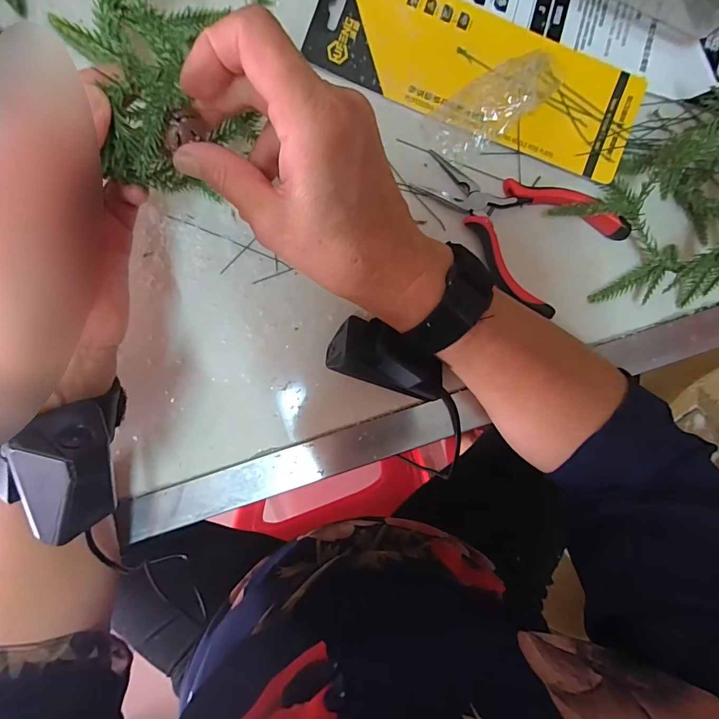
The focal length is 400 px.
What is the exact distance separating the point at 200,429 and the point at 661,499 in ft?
0.929

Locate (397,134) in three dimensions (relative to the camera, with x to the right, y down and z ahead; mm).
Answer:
(25, -150, 264)

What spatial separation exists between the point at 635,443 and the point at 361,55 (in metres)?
0.300

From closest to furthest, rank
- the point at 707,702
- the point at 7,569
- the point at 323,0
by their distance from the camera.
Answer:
the point at 707,702 → the point at 7,569 → the point at 323,0

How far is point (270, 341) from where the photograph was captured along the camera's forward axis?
0.266 meters

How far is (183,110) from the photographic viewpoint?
0.589 ft

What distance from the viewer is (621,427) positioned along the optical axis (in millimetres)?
247

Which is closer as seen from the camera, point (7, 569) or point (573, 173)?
point (7, 569)

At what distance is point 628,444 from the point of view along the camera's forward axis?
0.241m

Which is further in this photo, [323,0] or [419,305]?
[323,0]

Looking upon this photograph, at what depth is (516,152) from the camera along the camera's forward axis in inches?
10.44

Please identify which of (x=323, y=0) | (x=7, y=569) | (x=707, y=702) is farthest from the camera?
(x=323, y=0)

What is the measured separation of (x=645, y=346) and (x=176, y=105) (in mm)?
319

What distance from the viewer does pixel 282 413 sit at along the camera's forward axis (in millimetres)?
267

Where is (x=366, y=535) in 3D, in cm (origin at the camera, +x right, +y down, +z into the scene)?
(0.6, 17.0, 38.1)

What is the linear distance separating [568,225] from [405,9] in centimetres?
17.8

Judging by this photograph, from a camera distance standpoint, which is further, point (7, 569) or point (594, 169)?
point (594, 169)

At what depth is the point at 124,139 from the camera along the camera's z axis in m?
0.169

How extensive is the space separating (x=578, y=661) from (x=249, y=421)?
0.222 meters

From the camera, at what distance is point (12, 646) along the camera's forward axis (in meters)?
0.211

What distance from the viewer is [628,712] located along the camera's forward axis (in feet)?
0.540

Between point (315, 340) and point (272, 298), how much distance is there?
40 mm

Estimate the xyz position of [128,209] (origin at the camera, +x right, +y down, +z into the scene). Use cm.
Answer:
(-12.8, -8.3, 21.8)
